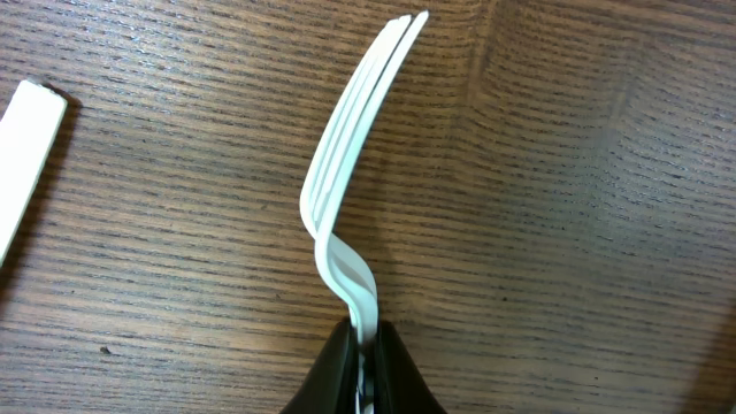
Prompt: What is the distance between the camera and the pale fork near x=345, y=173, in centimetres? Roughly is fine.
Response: About 9 centimetres.

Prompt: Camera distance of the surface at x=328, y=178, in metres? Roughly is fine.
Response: About 0.09 metres.

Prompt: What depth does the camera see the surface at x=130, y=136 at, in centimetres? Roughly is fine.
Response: About 8 centimetres.

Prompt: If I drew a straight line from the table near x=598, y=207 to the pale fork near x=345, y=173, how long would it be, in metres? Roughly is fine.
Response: About 0.07 metres.

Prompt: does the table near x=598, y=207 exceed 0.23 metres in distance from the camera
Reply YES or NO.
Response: NO.

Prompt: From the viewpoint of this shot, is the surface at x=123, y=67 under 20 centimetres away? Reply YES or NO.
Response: YES.

